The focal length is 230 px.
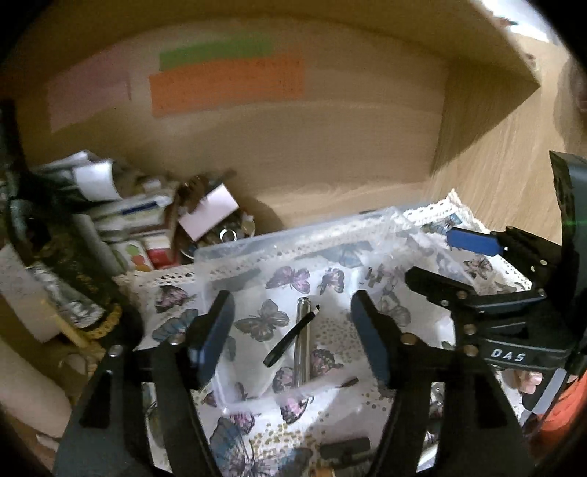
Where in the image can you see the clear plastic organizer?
(234, 250)

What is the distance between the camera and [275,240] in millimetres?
248

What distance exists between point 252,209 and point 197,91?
0.199 meters

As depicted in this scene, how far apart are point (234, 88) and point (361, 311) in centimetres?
28.4

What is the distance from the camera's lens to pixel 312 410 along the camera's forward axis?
0.157m

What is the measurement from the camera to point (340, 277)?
0.287 meters

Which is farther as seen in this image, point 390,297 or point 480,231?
point 480,231

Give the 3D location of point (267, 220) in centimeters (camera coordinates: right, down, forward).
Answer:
(-4.4, -2.8, 37.6)

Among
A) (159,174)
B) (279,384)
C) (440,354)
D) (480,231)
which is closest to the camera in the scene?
(440,354)

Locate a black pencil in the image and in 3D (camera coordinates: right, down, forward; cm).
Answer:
(291, 339), at (-0.2, 9.9, 20.4)

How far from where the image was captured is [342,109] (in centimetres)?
29.9

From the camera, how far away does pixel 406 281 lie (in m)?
0.146

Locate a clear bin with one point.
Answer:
[293, 239]

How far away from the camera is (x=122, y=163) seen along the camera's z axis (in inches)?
8.92

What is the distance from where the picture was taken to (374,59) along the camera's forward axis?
25.3cm

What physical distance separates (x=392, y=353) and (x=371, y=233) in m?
0.299

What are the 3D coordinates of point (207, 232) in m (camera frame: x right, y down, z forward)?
(-0.108, -0.006, 0.269)

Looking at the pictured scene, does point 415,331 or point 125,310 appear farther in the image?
point 415,331

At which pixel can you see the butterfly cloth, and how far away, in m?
(481,264), 0.294 m

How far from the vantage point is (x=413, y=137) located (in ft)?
1.202

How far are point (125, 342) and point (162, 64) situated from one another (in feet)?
1.075
